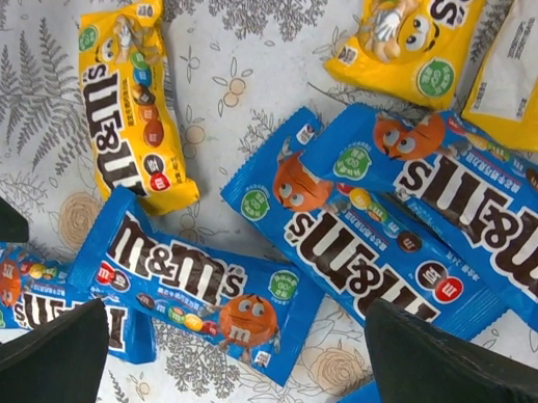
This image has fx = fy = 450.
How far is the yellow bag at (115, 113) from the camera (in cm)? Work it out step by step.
Real span ≈ 4.7 cm
Opposite edges: (86, 120), (164, 104)
Span in pixels = √((164 - 86)² + (120 - 104)²) = 80 px
Distance = focal length · real span / span in pixels = 450 · 4.7 / 80 = 26.4 cm
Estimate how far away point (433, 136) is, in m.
0.18
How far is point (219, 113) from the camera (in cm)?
25.8
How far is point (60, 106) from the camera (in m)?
0.30
